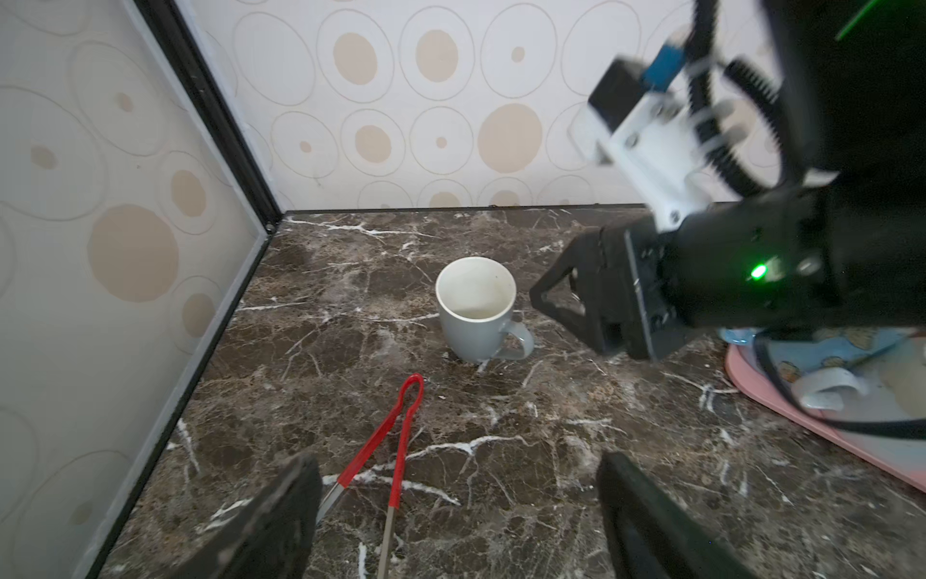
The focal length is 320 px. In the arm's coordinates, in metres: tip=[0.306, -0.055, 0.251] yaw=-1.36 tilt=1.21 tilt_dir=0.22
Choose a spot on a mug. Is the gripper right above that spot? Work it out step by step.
Mug: pixel (474, 288)
Where the gripper would land: (462, 562)
Gap right in the image ≈ 0.016 m
Gap up in the image ≈ 0.223 m
Image right, in the arm's axes = (cos(yaw), sin(yaw)) = (cos(-1.36), sin(-1.36)) = (0.209, -0.978)
Image up, in the arm's axes = (-sin(yaw), cos(yaw)) = (0.978, 0.209)
Move = gap right × image right + gap up × image up = 0.016 × (0.209, -0.978) + 0.223 × (0.978, 0.209) = (0.221, 0.031) m
Goal = tip + move = (0.306, -0.055) + (0.221, 0.031) = (0.527, -0.024) m
Length of the move = √(0.221² + 0.031²) = 0.223 m
Lined up (within 0.02 m)? 0.223 ≥ 0.02, so no
